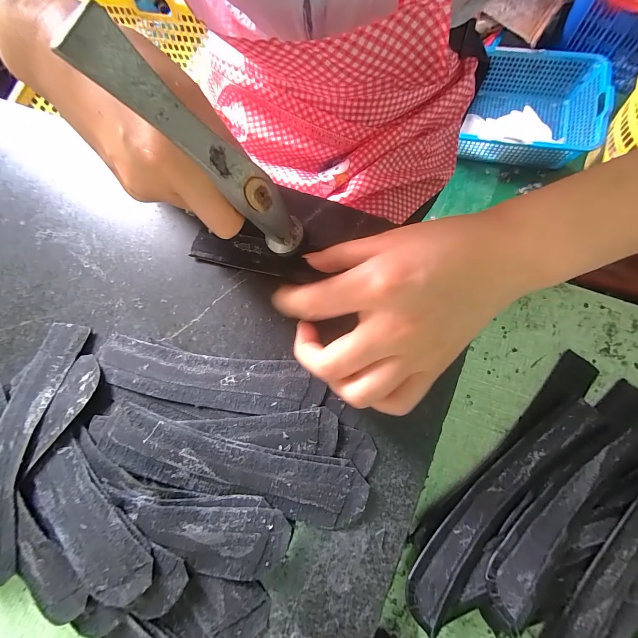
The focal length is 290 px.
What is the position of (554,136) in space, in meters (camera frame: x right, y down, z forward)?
(0.837, -0.650, 1.025)

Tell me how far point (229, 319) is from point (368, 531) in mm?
164

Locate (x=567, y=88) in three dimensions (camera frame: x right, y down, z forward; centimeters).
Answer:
(86.5, -80.2, 100.2)

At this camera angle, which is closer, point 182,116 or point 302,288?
point 182,116

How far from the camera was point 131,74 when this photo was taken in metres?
0.11

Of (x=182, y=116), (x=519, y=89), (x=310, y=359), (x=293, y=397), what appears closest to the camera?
(x=182, y=116)

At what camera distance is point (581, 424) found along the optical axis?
7.25 inches

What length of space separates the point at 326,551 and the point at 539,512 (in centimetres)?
12.9

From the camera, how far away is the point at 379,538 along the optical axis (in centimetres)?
17.3

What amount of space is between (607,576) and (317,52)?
0.36m

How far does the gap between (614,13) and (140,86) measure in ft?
4.87

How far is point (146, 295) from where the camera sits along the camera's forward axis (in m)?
0.23

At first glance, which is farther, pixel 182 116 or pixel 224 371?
pixel 224 371

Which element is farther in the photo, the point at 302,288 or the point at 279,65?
the point at 279,65

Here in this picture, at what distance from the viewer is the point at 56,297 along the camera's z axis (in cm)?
24.1

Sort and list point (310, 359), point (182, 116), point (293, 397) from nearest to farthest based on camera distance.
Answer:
point (182, 116), point (310, 359), point (293, 397)

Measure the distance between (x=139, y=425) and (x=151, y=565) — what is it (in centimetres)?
7.8

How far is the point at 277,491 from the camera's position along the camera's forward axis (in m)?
0.18

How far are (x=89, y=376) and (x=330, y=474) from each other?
179mm

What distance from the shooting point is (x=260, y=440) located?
0.616 feet

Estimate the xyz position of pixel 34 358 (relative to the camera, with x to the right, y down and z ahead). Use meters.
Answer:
(-0.213, 0.030, 0.224)

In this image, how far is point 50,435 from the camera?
197 mm

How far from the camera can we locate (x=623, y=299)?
0.21 m
